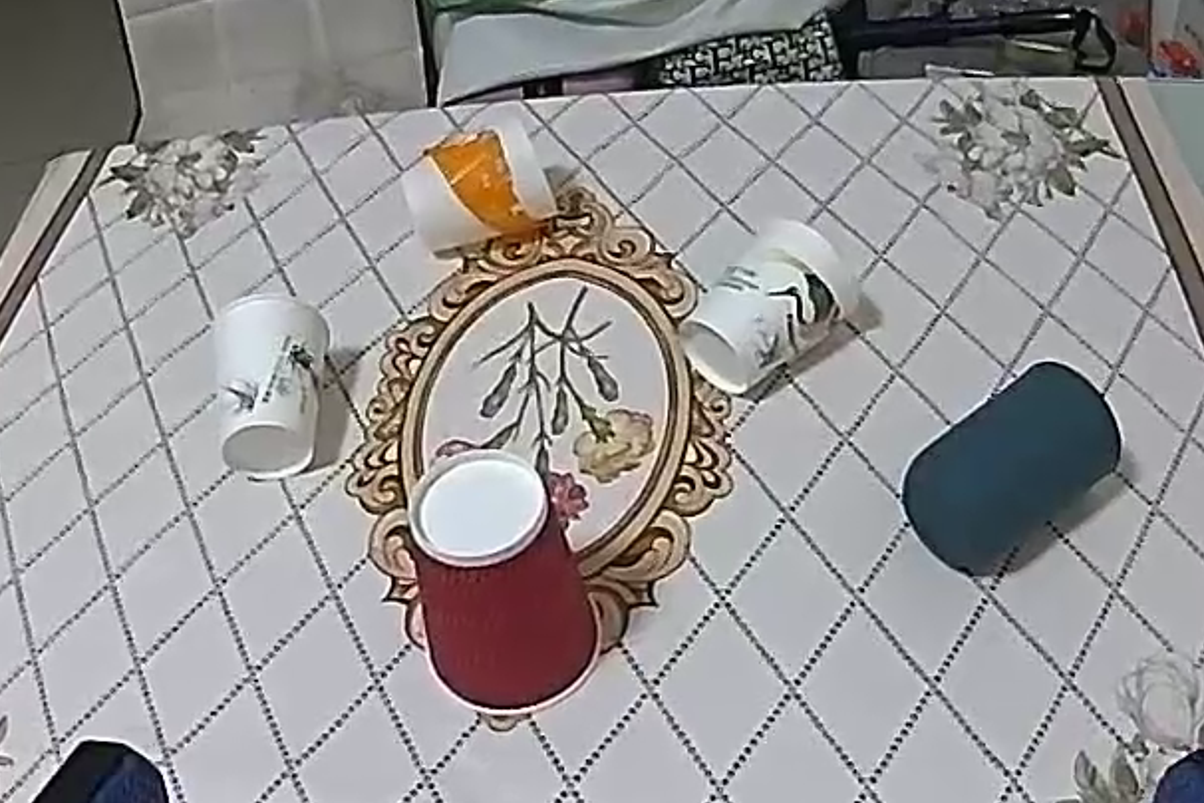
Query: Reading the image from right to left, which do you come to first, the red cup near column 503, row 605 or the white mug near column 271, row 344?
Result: the red cup
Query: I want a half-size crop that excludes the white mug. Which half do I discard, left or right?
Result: left
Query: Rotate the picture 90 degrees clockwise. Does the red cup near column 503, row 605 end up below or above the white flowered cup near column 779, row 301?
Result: above
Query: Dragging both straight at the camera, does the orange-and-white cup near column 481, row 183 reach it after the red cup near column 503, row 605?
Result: yes
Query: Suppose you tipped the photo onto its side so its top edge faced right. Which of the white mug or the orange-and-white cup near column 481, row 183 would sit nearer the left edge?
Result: the white mug
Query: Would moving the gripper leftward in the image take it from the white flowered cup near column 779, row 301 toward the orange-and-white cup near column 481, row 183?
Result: yes
